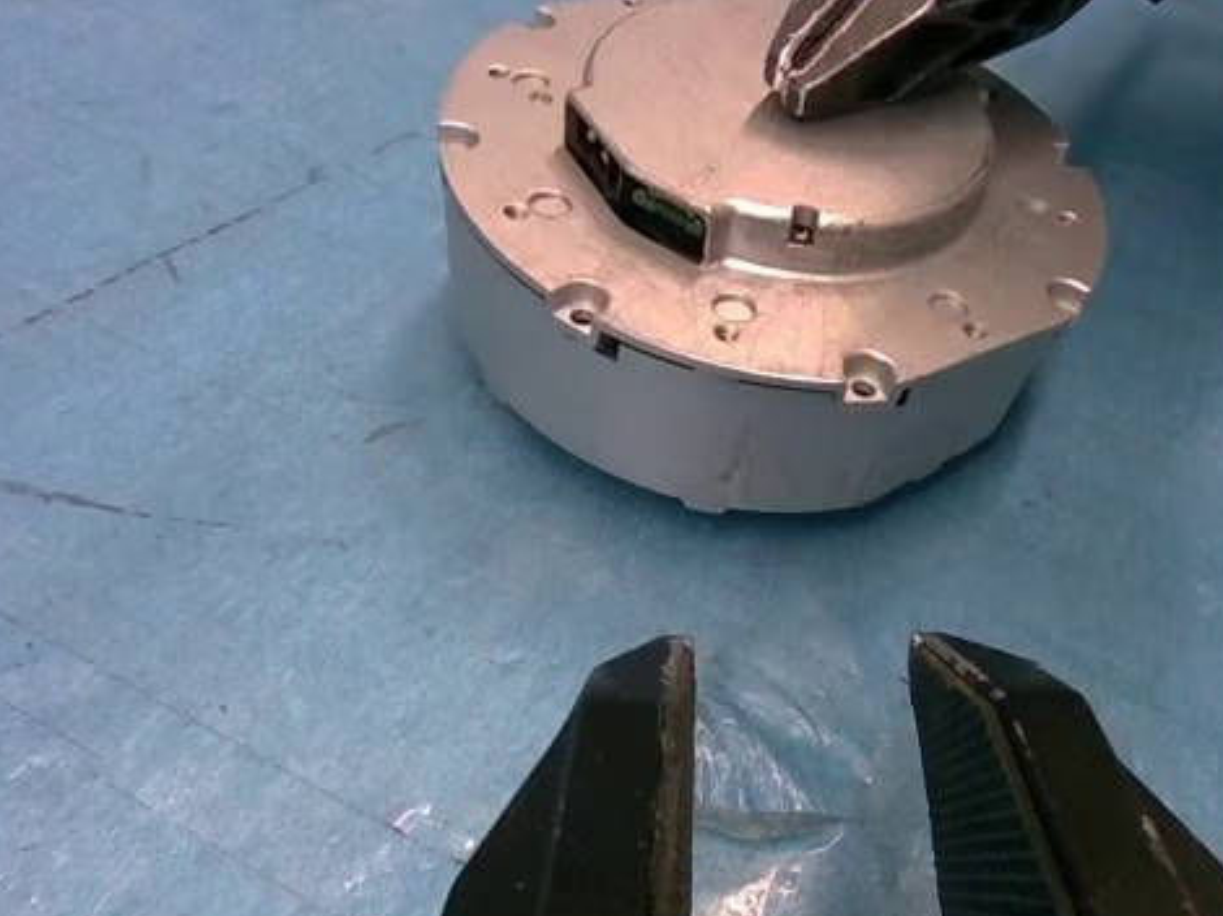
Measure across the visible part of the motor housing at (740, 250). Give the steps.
Real span ≈ 8.8 cm
Endpoints: (441, 132), (1036, 367)
Span in pixels = √((1036 − 441)² + (367 − 132)²) = 640 px
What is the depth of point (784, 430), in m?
0.129
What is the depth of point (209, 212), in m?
0.180
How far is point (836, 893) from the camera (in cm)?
12.0
